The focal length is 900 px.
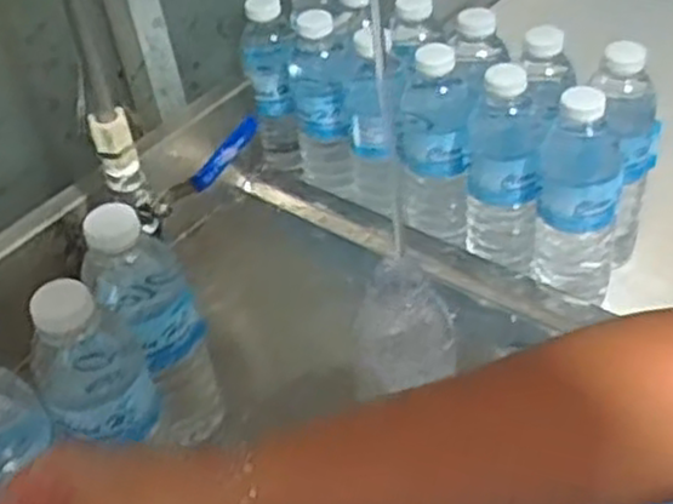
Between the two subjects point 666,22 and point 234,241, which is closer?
point 234,241

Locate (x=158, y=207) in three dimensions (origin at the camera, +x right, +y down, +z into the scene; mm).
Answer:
(-127, -32, 640)

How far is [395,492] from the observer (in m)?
0.38

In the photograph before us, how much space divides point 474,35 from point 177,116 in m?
0.27

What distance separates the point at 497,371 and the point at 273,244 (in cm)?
44.2

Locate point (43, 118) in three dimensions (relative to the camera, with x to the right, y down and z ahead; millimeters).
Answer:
(-249, -114, 766)

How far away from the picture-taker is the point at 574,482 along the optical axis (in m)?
0.38

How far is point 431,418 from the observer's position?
38.1 cm

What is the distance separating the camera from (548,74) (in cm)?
71.5

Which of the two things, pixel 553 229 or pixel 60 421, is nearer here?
pixel 60 421

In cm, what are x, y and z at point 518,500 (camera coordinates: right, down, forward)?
(7.9, 10.8, 38.9)

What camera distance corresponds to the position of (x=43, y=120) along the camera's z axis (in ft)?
2.52

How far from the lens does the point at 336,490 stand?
14.79 inches

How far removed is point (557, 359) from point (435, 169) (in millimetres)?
362

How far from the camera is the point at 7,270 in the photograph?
693 millimetres

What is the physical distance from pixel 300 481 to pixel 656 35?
84.5cm

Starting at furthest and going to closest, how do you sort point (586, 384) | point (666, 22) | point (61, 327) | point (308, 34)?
1. point (666, 22)
2. point (308, 34)
3. point (61, 327)
4. point (586, 384)

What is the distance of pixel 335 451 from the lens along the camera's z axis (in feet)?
1.24

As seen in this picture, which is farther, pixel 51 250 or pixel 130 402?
pixel 51 250

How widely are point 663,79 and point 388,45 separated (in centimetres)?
44.9

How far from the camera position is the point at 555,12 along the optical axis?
3.624 ft

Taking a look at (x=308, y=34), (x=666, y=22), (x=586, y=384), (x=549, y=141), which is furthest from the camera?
(x=666, y=22)

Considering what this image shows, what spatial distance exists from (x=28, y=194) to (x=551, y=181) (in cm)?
43.9
